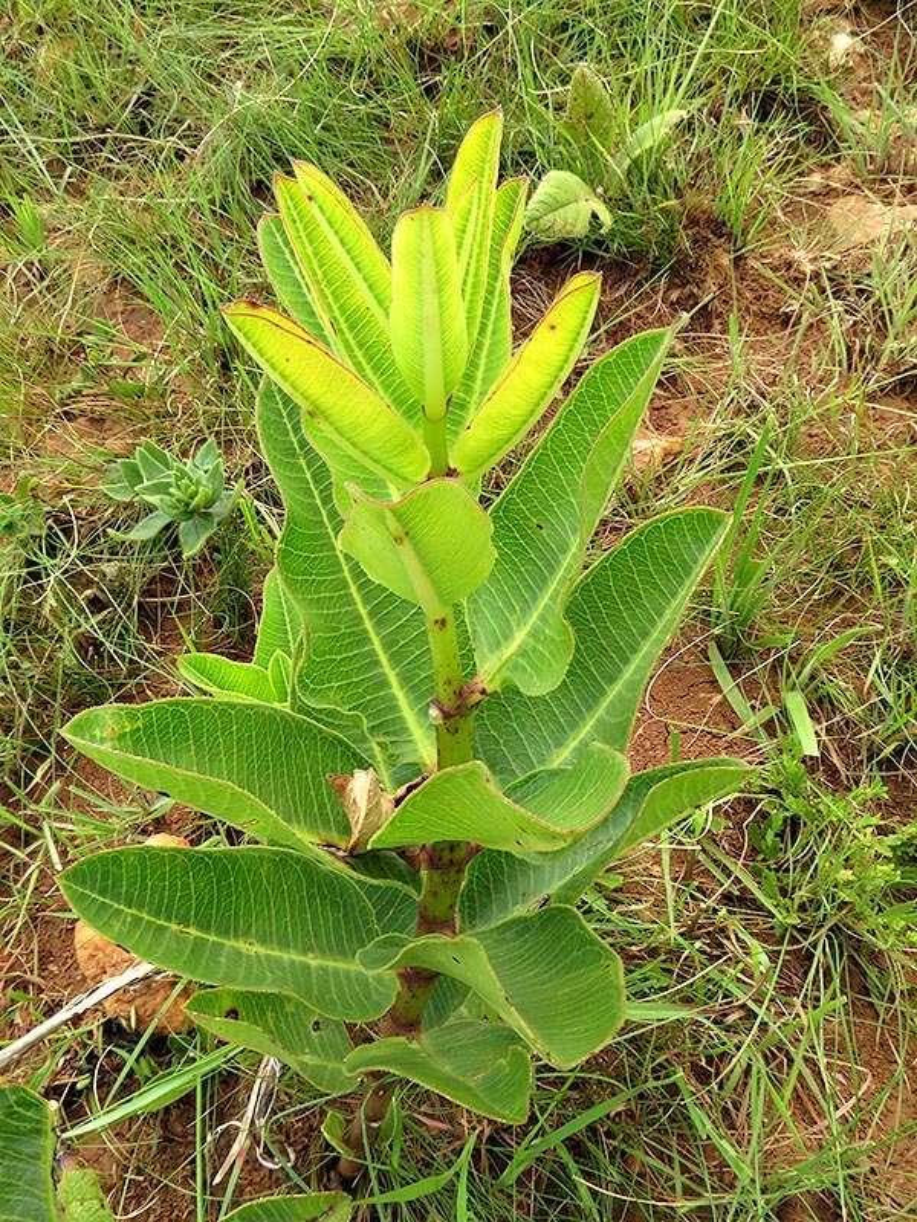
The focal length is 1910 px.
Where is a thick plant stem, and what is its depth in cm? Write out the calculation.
Pixel: (434, 876)
Opposite edges: (352, 1178), (453, 614)
Size in the image = sqrt((453 - 352)^2 + (1178 - 614)^2) = 573 px
True size: about 19.1 cm
Distance = focal length * true size / size in the image = 1910 * 19.1 / 573 = 63.7 cm
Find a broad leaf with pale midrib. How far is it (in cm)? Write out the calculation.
Pixel: (344, 604)
Opposite edges: (262, 387), (405, 759)
Size in the image = sqrt((405 - 262)^2 + (759 - 387)^2) = 399 px
True size: about 13.1 cm
Distance = focal length * true size / size in the image = 1910 * 13.1 / 399 = 62.7 cm
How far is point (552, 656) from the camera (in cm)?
58.7
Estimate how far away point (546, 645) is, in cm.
59.3
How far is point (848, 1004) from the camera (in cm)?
82.9
